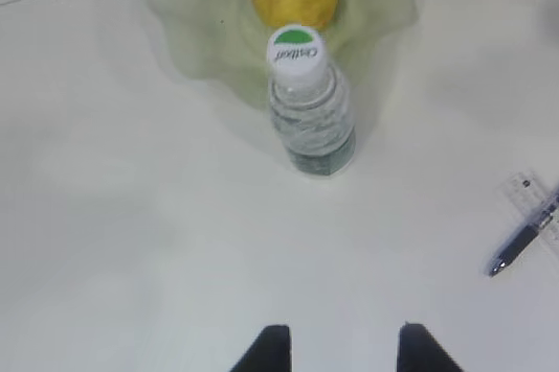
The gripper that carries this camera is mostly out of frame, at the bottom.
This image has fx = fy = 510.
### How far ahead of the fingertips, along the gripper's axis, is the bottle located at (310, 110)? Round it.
About 22 cm.

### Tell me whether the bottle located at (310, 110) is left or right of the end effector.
Left.

